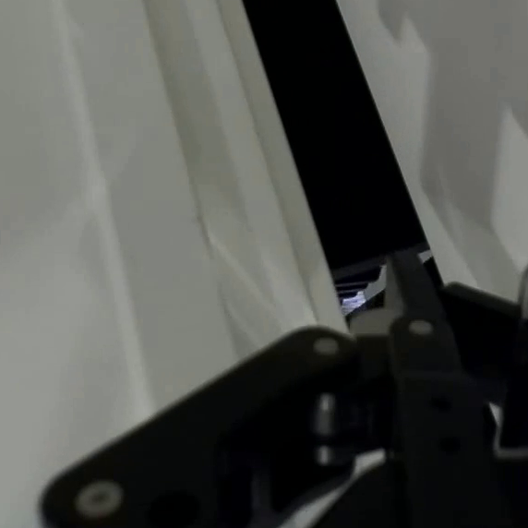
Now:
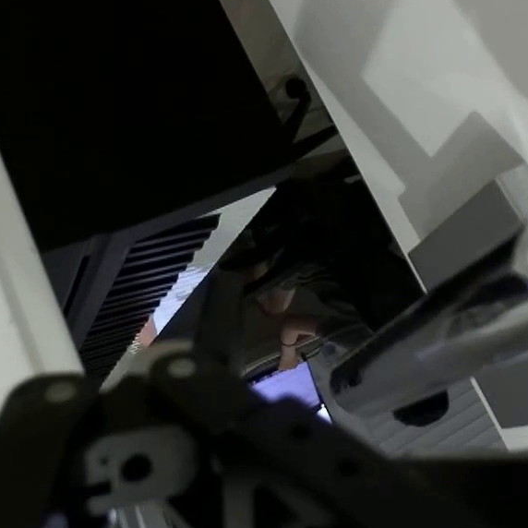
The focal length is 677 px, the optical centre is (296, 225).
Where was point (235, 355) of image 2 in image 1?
on the gripper
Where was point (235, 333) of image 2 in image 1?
on the gripper
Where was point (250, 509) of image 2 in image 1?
on the gripper
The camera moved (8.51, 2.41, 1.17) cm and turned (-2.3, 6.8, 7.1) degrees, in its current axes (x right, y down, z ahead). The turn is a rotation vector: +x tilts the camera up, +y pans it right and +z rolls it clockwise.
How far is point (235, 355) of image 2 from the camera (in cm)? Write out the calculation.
Same point in image 1: it moves with the camera, so can't triangulate
Depth ≈ 13.0 cm
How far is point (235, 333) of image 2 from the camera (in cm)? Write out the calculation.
Same point in image 1: it moves with the camera, so can't triangulate
Depth ≈ 13.1 cm
